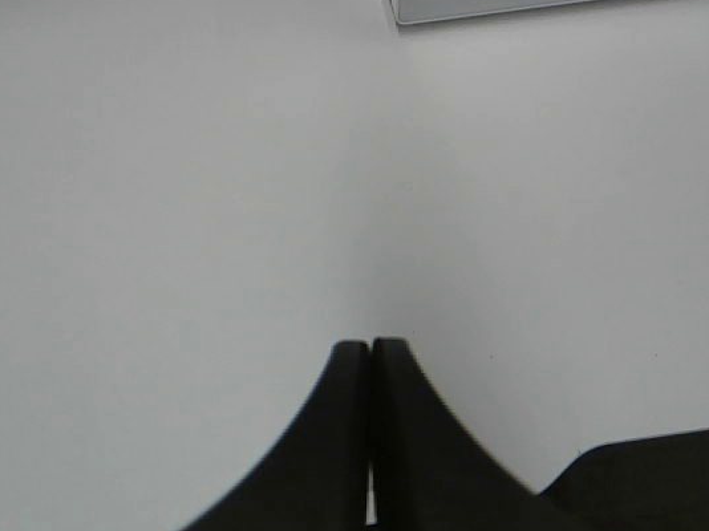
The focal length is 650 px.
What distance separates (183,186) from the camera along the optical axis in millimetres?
487

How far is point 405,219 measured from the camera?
46.8 cm

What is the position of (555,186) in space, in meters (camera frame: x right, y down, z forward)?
(0.146, -0.057, 0.470)

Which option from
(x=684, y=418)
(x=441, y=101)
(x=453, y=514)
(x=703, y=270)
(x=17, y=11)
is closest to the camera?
(x=453, y=514)

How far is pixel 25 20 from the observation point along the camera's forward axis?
0.546m

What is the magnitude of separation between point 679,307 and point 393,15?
300 mm

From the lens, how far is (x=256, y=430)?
42.6 centimetres

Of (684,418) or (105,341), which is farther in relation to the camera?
(105,341)

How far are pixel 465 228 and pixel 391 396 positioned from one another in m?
0.377

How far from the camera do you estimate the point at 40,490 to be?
42.2 cm

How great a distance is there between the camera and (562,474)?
40.9 centimetres

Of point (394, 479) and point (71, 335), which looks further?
point (71, 335)

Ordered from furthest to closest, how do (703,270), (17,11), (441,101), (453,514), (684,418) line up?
(17,11) > (441,101) > (703,270) > (684,418) > (453,514)

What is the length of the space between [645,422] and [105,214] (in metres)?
0.393

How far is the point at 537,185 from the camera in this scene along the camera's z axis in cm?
47.1

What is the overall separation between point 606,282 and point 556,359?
0.065m

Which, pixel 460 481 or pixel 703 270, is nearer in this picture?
pixel 460 481

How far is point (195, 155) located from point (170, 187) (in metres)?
0.031

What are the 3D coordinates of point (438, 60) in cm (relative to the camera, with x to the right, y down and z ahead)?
(6.7, -16.3, 51.1)

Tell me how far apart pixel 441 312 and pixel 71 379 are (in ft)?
0.814

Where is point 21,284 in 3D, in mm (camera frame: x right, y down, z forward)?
(-232, 13, 468)

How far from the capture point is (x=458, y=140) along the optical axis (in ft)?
1.597

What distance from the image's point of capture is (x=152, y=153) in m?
0.498
